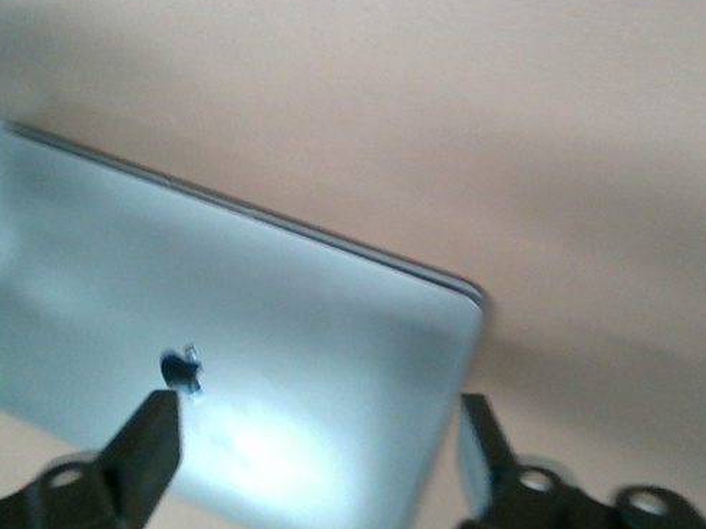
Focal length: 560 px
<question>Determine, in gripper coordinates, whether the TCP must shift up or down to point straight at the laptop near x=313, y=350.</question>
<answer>Move down.</answer>
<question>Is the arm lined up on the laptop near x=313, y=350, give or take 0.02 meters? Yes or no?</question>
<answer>no</answer>
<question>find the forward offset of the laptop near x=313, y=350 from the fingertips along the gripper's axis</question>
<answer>Something like 5.3 inches.</answer>
